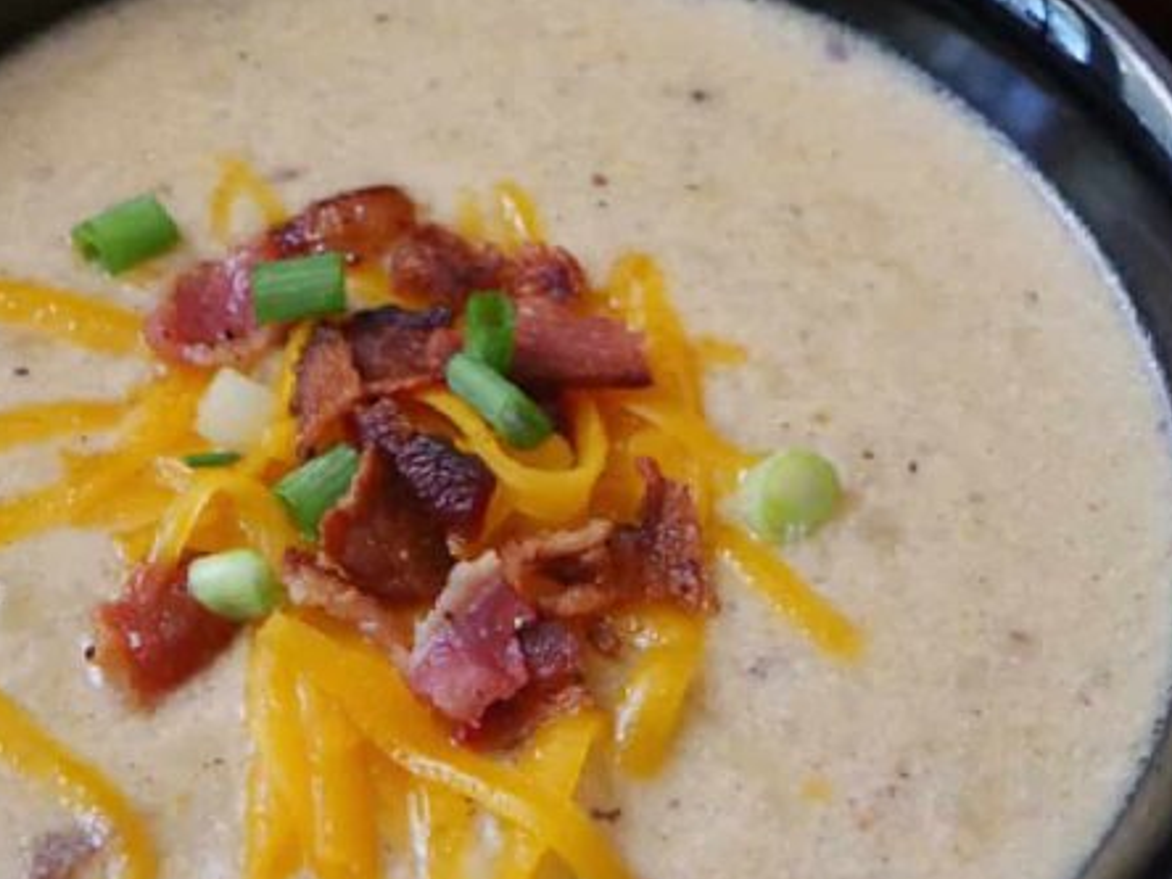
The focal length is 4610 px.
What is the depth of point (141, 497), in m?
0.348
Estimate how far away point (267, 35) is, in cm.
38.6
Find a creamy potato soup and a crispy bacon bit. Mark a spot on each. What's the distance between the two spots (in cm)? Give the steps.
Creamy potato soup: pixel (457, 539), depth ≈ 34.0 cm
Crispy bacon bit: pixel (471, 645), depth ≈ 33.3 cm
Offset across the image ≈ 0.7 cm
Depth offset = 34.0 - 33.3 = 0.7 cm
Total distance = sqrt(offset across the image^2 + depth offset^2) = sqrt(0.7^2 + 0.7^2) = 1.0 cm
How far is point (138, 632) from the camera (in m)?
0.338
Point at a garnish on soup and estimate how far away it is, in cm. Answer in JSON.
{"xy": [376, 550], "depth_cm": 33.9}
